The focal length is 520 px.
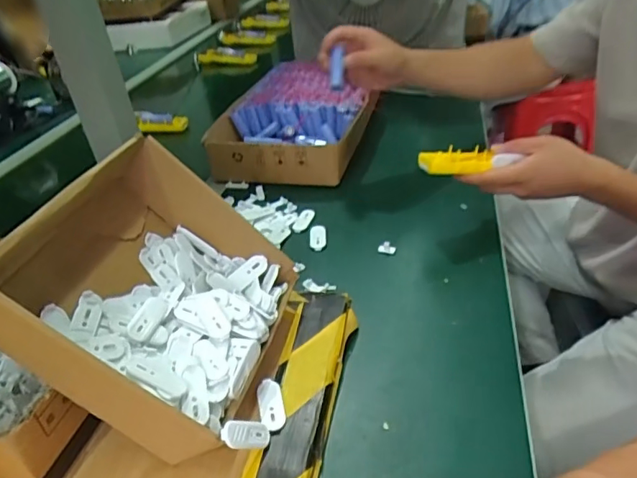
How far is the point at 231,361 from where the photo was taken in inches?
16.70

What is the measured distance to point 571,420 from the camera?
0.622 meters

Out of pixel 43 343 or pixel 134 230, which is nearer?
pixel 43 343

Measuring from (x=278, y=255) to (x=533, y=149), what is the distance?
1.069 feet

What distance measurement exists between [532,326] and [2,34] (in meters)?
1.332

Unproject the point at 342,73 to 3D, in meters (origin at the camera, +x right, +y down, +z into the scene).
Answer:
(0.032, -0.217, 0.678)

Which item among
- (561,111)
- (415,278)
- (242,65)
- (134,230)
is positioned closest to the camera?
(134,230)

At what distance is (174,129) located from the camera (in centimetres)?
102.0

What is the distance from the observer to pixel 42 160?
3.771 ft

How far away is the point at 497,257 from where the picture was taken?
598mm

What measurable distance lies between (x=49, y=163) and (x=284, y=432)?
1002mm

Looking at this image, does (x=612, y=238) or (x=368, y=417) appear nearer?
(x=368, y=417)

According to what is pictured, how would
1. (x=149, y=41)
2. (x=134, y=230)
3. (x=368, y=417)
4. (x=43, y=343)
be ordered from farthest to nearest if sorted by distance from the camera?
(x=149, y=41)
(x=134, y=230)
(x=368, y=417)
(x=43, y=343)

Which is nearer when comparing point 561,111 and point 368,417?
point 368,417

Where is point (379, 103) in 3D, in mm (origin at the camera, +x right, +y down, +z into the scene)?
(99, -220, 838)

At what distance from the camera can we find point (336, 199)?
720mm

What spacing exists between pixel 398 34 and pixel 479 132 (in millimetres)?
478

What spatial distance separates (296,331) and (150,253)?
0.156 m

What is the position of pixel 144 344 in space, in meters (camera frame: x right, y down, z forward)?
(-0.138, 0.084, 0.411)

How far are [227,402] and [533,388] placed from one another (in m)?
0.433

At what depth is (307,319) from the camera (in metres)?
0.511

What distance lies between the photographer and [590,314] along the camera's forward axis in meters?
0.846

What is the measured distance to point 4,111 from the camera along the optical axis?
1.059 metres
